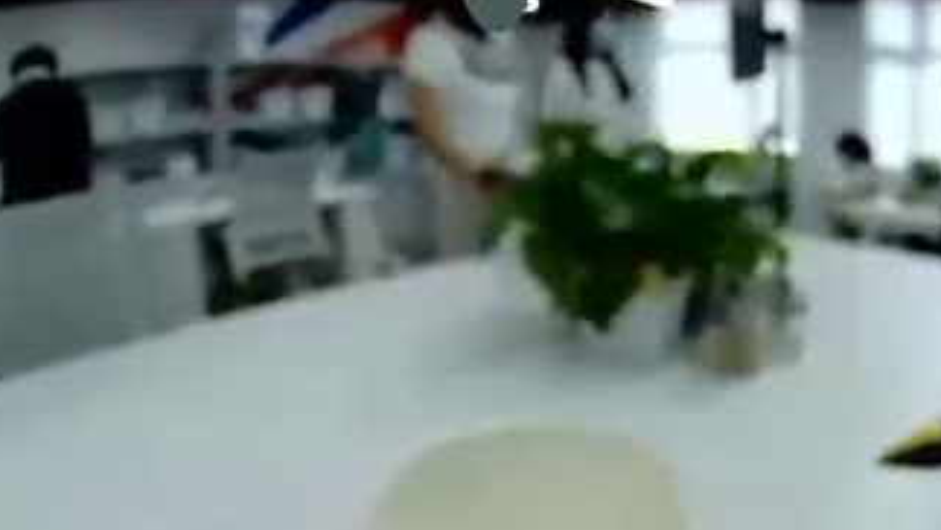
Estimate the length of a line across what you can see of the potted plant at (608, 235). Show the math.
Physical span ≈ 33.4 cm
Edges: (500, 214), (760, 266)
Span in the image = √((760 − 500)² + (266 − 214)²) = 265 px
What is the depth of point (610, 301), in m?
0.749
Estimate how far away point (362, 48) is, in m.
5.250
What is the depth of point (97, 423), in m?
0.620
